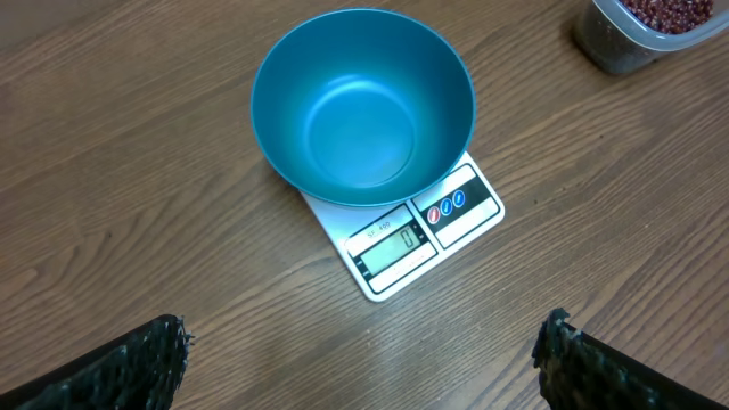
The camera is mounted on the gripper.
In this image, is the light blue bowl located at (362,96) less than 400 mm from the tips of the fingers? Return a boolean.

true

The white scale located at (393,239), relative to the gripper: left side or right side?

right

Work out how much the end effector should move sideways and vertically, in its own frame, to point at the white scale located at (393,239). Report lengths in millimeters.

right 25, down 100

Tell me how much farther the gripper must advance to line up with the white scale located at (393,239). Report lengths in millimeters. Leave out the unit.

212

